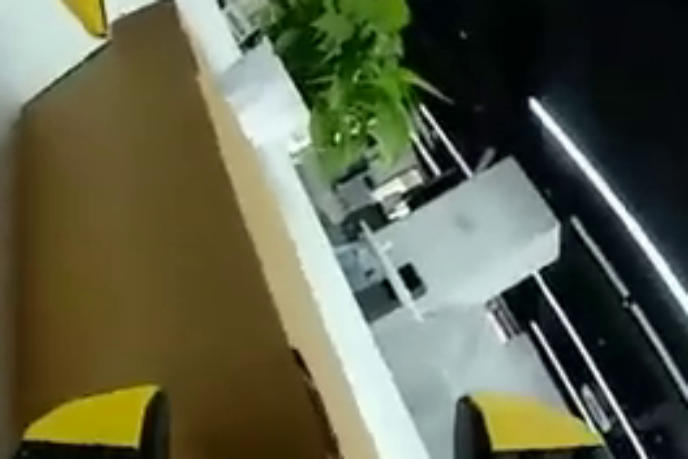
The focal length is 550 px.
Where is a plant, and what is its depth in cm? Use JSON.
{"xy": [334, 29], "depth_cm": 76.4}
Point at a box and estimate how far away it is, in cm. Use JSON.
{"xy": [160, 272], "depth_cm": 17.9}
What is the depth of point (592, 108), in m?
3.582
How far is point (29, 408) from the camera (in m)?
0.170
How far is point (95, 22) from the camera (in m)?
0.237
